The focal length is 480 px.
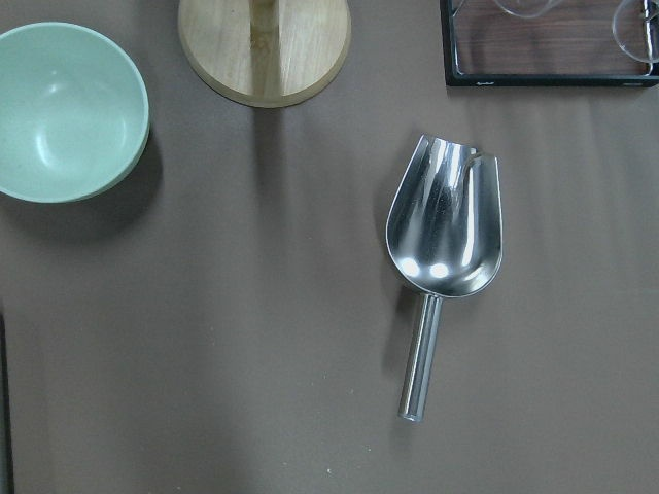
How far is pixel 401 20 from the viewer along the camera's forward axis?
43.7 cm

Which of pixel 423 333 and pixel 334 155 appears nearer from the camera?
pixel 423 333

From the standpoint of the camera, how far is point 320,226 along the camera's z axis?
40.8cm

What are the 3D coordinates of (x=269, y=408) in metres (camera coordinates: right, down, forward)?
(-0.050, 0.133, 0.388)

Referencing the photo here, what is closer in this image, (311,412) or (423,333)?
(423,333)

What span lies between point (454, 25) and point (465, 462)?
386 millimetres

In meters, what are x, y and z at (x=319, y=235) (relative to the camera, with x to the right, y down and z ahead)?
(-0.009, -0.009, 0.408)

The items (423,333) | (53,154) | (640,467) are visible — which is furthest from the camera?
(640,467)

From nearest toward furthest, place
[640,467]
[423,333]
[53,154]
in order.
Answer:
[423,333]
[53,154]
[640,467]

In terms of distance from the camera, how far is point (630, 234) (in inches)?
17.24

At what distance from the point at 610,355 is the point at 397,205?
0.237m

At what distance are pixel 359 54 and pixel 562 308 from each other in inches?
11.45

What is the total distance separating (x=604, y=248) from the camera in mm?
434

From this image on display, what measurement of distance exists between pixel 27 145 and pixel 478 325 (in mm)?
399

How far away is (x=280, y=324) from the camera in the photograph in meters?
0.396

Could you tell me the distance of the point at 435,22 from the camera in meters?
0.440

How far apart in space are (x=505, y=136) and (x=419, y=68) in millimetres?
100

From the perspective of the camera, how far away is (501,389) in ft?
1.344

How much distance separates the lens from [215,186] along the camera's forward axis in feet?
1.320

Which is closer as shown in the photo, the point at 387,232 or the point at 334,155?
the point at 387,232

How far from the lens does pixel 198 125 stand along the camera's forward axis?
0.407 meters

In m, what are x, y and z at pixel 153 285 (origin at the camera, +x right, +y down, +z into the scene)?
(-0.144, 0.033, 0.388)

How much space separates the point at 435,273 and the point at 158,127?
262 millimetres
